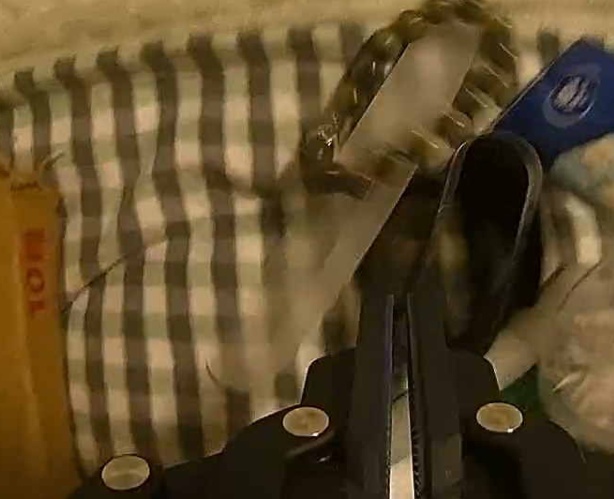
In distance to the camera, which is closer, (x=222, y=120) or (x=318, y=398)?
(x=318, y=398)

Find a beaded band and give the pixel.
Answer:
(462, 11)

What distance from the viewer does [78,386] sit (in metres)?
0.202

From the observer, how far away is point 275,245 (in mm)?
193

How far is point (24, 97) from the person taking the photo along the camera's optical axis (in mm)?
199

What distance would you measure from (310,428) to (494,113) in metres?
0.123

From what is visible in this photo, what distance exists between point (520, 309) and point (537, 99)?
6.6 centimetres

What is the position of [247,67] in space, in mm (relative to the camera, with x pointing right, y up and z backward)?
(-21, 61, -188)

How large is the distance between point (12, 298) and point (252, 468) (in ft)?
0.422

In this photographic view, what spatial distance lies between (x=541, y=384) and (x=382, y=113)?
9.7 centimetres

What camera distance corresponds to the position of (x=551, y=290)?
161 millimetres

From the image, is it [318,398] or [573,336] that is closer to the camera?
[318,398]

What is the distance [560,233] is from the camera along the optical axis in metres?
0.162

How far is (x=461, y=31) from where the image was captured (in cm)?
17.1

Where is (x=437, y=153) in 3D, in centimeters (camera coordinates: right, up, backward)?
(4.0, 2.9, -17.2)

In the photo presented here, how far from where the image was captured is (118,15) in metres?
0.190

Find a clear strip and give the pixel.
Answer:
[406,119]

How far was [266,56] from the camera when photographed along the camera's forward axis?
0.187 meters

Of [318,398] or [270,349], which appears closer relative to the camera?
[318,398]
